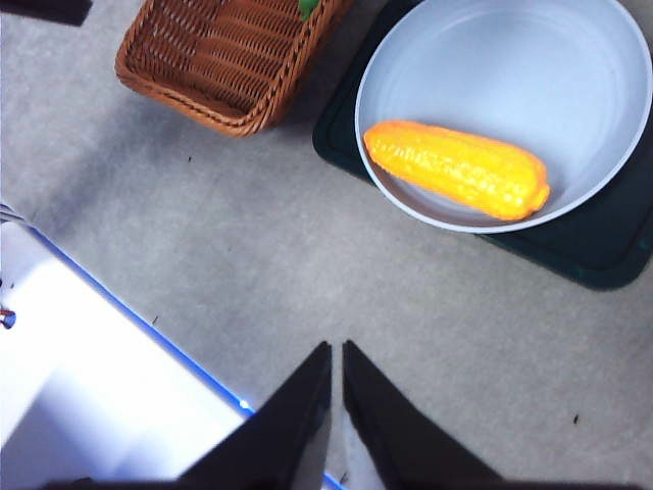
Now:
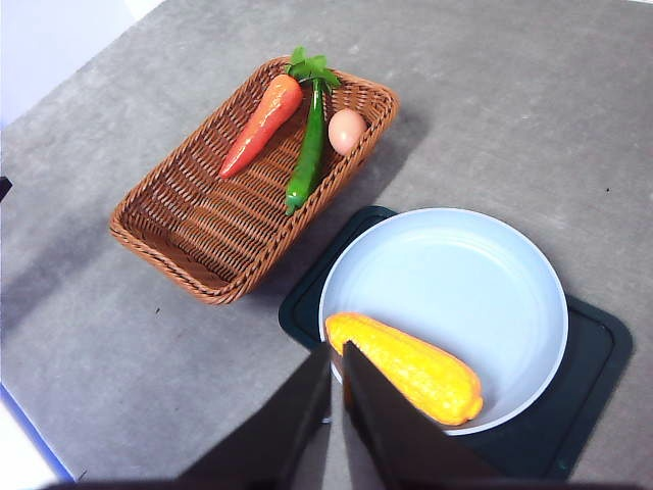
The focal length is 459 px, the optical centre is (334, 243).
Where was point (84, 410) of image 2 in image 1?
[143, 263]
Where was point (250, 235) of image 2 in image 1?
[267, 58]
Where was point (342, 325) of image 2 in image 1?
[382, 135]
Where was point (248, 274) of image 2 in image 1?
[270, 96]
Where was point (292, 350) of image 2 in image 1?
[333, 176]
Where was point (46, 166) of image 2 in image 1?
[43, 31]
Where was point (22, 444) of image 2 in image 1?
[96, 301]
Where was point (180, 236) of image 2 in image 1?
[193, 75]
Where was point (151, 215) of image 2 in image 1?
[158, 56]
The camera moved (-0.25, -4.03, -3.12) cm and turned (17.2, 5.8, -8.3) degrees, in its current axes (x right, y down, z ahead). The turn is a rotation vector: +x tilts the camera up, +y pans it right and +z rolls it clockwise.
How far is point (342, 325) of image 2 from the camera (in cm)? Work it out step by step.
Match in image 1: (382, 135)
Lens distortion: small
Without the rotation = (382, 135) rotated by (-17.2, -5.8, 8.3) degrees = (339, 279)
Disparity in y = 279 − 325 = -46 px
Pixels from centre = 279 − 243 = 36 px
Depth = (focal length × move down − pixels from centre × move ahead) ÷ disparity = (459 × (-4.03) − 36 × (-3.12)) ÷ (-46) = (-1849.77 − (-112.32)) ÷ (-46) = -1737.45 ÷ (-46) = 37.8 cm
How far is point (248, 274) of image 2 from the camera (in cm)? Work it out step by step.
Match in image 1: (270, 96)
Lens distortion: small
Without the rotation = (270, 96) rotated by (-17.2, -5.8, 8.3) degrees = (238, 226)
Disparity in y = 226 − 274 = -48 px
Pixels from centre = 226 − 243 = -17 px
Depth = (focal length × move down − pixels from centre × move ahead) ÷ disparity = (459 × (-4.03) − (-17) × (-3.12)) ÷ (-48) = (-1849.77 − 53.04) ÷ (-48) = -1902.81 ÷ (-48) = 39.6 cm
